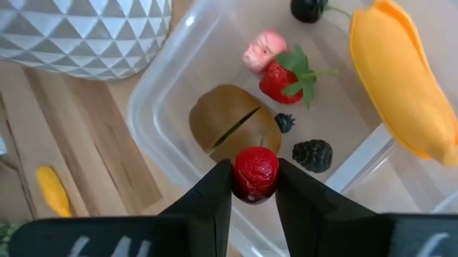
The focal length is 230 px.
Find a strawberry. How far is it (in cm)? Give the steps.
Position in the image: (284, 81)
Opposite edges: (271, 98), (291, 72)
Span in the image = √((291 − 271)² + (98 − 72)²) = 33 px
True span ≈ 2.1 cm
Distance = focal length × true span ÷ span in the image = 230 × 2.1 ÷ 33 = 14.6 cm
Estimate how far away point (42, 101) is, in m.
0.248
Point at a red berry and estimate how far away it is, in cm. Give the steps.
Position in the image: (255, 168)
Opposite edges: (255, 146), (255, 203)
Span in the image = 203 − 146 = 57 px
True span ≈ 2.3 cm
Distance = focal length × true span ÷ span in the image = 230 × 2.3 ÷ 57 = 9.3 cm
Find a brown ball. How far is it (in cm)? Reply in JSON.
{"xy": [229, 128], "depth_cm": 14.4}
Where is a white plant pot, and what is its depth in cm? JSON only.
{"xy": [85, 32], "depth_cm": 14.0}
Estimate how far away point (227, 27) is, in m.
0.191
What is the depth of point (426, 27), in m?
0.154
